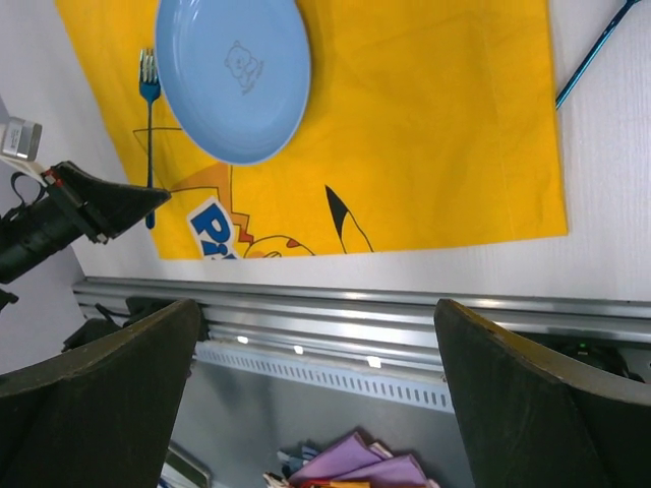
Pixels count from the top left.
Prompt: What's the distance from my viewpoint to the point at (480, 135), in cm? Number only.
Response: 32.9

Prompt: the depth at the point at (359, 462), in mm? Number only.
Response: 563

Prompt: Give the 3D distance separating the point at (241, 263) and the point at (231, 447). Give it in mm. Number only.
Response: 439

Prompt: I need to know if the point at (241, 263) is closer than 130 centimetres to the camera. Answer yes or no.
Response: Yes.

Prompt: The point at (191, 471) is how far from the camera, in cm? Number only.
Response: 88.1

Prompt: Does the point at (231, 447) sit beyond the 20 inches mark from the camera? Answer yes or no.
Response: Yes.

